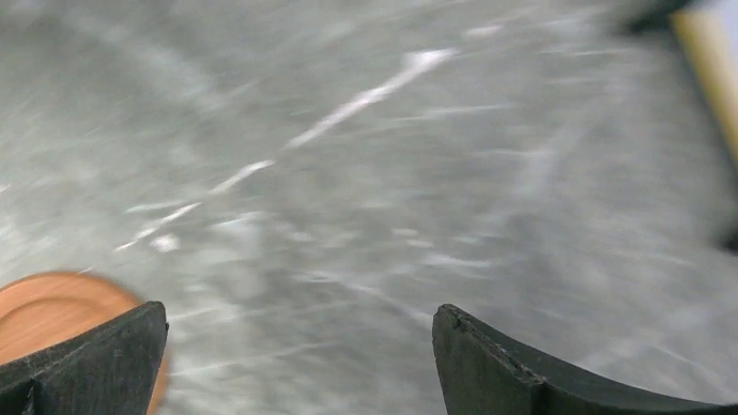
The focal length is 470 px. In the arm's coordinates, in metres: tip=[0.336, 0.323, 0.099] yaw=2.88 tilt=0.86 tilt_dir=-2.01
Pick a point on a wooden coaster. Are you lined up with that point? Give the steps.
Wooden coaster: pixel (51, 305)
Going straight down, the gripper lands at: (271, 286)
Gap right in the image ≈ -0.102 m
Gap up in the image ≈ -0.007 m
Image right, in the arm's axes = (cos(yaw), sin(yaw)) = (cos(2.88), sin(2.88)) = (-0.966, 0.259)
Image up, in the arm's axes = (-sin(yaw), cos(yaw)) = (-0.259, -0.966)
Move = gap right · image right + gap up · image up = -0.102 · (-0.966, 0.259) + (-0.007) · (-0.259, -0.966) = (0.100, -0.020) m
New position = tip + move = (0.336, 0.323) + (0.100, -0.020) = (0.436, 0.303) m
Length of the move = √(0.100² + (-0.020)²) = 0.102 m
Lined up (within 0.02 m)? 0.102 ≥ 0.02, so no
